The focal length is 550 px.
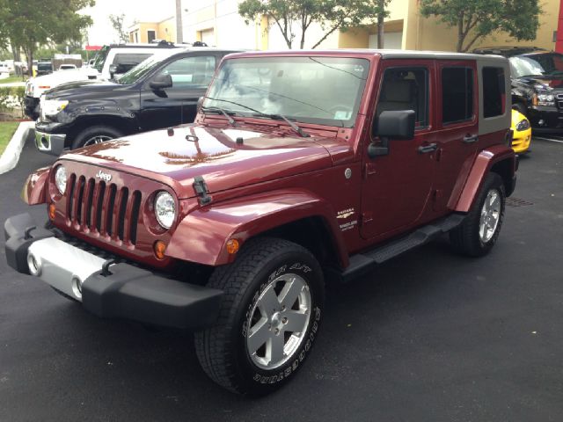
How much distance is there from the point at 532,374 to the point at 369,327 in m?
1.05

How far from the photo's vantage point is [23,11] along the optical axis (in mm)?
18219

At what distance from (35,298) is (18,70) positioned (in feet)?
180

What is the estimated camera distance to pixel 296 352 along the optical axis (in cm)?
312

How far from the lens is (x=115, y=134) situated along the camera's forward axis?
7957 millimetres

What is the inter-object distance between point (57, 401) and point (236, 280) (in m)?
1.22

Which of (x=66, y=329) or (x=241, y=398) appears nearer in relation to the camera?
(x=241, y=398)

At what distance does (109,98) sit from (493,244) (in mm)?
5544

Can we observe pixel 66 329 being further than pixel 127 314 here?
Yes

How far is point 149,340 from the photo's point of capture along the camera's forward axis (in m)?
3.59

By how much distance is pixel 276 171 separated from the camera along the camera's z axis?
10.1 ft

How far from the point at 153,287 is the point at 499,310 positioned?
9.03 ft

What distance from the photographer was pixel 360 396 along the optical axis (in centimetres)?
303

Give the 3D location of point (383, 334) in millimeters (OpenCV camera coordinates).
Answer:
(691, 840, 3725)

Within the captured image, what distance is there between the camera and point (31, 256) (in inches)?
121

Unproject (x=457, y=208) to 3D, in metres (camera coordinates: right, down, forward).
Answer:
(1.49, -0.02, 4.64)

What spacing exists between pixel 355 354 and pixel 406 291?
1153 mm

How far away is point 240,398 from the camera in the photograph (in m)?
3.01

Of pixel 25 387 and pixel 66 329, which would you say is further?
pixel 66 329

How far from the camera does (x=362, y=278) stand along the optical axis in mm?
4691

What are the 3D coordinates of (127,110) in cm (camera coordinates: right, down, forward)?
(-222, -145, 787)

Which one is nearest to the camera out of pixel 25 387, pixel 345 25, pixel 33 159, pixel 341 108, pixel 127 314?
pixel 127 314

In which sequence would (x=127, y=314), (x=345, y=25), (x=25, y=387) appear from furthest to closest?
(x=345, y=25), (x=25, y=387), (x=127, y=314)
